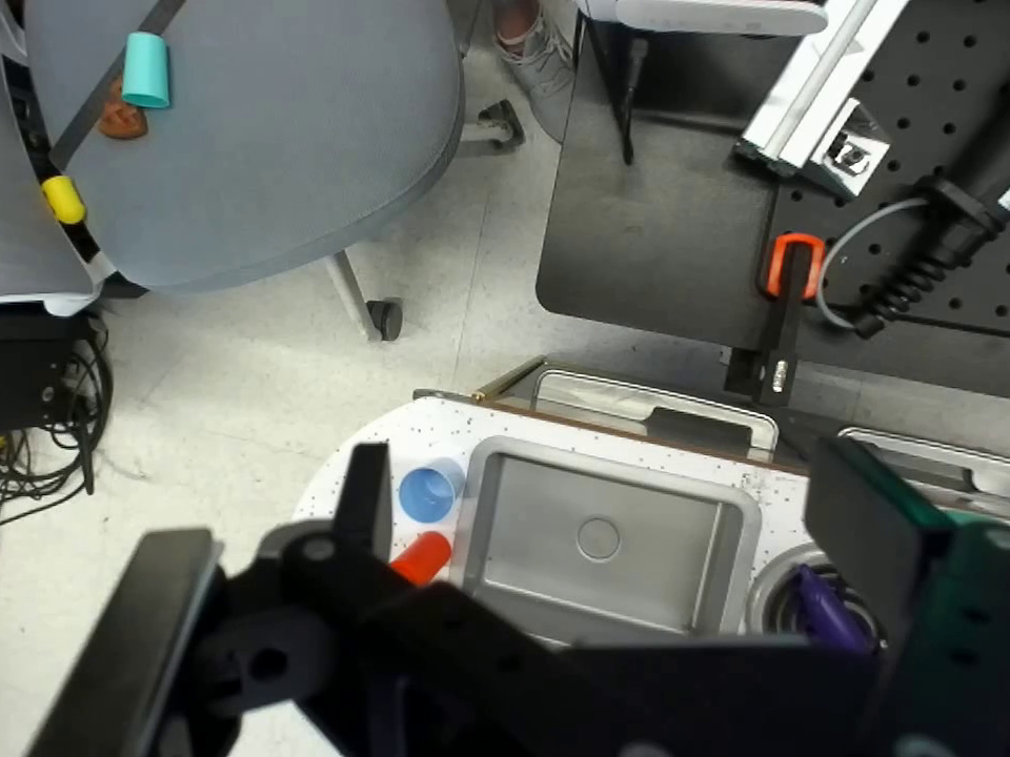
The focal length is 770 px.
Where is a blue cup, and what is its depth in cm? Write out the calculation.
Location: (430, 485)
Endpoints: (412, 518), (446, 461)
Apparent size = √((446 - 412)² + (518 - 461)²) = 66 px
Real size ≈ 5.7 cm
Depth = focal length · real size / apparent size = 770 · 5.7 / 66 = 66.5 cm
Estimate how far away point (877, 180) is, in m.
0.470
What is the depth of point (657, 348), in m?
1.192
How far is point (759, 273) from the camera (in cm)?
49.7
